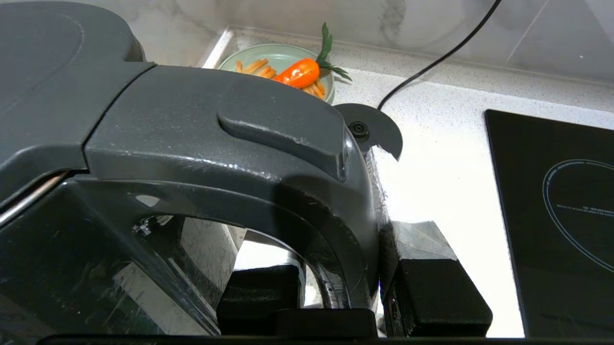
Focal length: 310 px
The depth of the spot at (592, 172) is 0.472 m.
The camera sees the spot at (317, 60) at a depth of 0.548 m.
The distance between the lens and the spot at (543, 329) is 0.343 m.
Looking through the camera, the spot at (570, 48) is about 0.495 m away.
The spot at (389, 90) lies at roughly 0.554 m from the camera.
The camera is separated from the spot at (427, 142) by 0.494 m.
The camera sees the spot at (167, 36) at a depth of 0.405 m.
